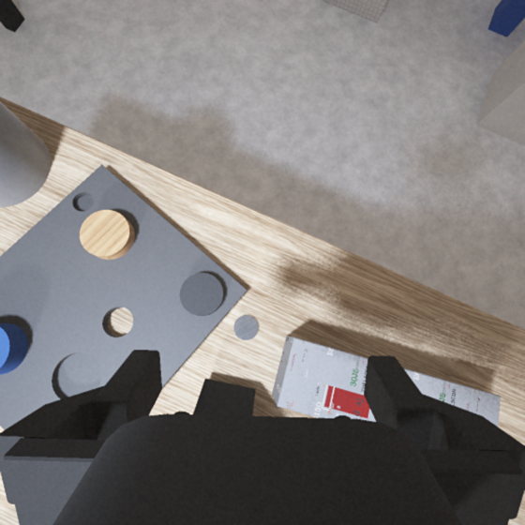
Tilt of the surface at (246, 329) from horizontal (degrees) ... 0
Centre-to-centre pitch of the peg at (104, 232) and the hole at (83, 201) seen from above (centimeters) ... 4.5
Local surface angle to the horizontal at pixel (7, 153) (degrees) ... 90
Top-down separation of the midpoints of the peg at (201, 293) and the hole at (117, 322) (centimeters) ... 7.7
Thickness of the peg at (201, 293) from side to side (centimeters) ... 3.8
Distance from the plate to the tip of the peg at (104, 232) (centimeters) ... 1.4
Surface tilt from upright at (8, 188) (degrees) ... 0
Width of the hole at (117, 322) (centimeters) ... 2.7
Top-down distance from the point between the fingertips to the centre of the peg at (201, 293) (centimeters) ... 6.5
